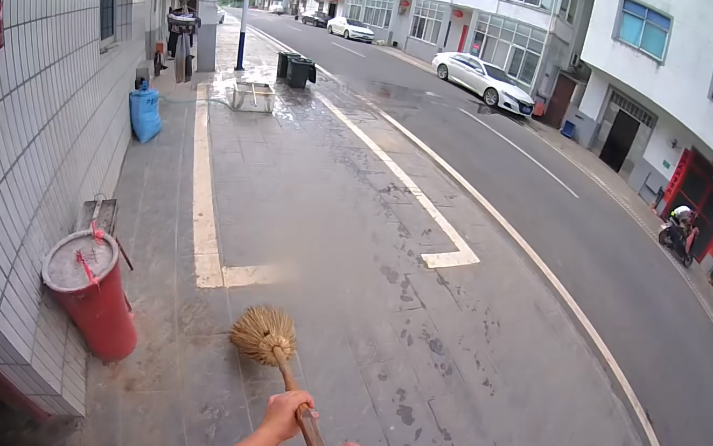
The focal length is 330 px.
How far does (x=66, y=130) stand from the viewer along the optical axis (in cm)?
118.1

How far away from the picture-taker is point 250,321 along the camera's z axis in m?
1.440

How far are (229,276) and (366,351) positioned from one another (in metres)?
0.939

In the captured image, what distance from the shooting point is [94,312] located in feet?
3.194

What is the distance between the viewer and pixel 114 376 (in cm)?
117.1

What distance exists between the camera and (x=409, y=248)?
265.3cm

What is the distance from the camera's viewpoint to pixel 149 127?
3005 mm

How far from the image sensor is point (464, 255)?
9.356 feet

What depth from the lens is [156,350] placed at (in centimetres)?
135.4

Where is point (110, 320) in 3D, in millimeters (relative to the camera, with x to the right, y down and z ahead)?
(-1015, 390, 1057)

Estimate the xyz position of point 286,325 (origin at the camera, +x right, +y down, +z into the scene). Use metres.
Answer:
(-0.321, 0.474, 1.467)

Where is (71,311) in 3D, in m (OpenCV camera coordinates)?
(-1.128, 0.330, 0.927)

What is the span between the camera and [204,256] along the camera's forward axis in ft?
6.473
